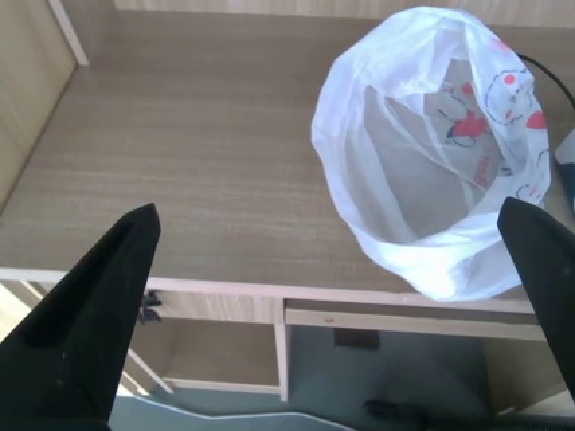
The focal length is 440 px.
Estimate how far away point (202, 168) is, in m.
0.52
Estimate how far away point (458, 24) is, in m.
0.49
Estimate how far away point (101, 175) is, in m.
0.51
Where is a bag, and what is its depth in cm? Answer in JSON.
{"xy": [430, 138], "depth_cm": 54.7}
